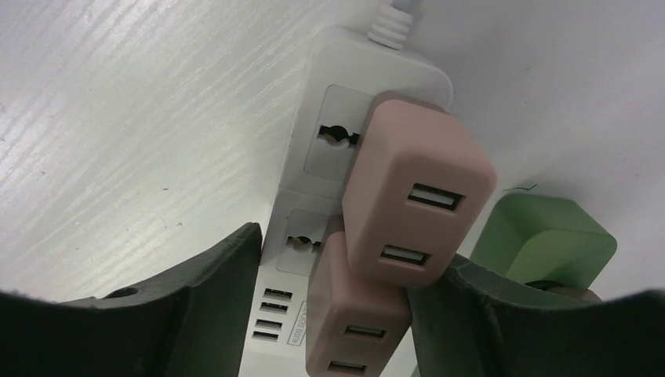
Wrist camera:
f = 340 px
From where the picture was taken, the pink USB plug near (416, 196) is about 3.3 inches away.
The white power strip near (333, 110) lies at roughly 4.5 inches from the camera.
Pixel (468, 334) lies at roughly 2.8 inches from the camera.
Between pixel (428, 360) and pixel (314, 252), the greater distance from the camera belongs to pixel (314, 252).
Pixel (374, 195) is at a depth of 3.3 inches.
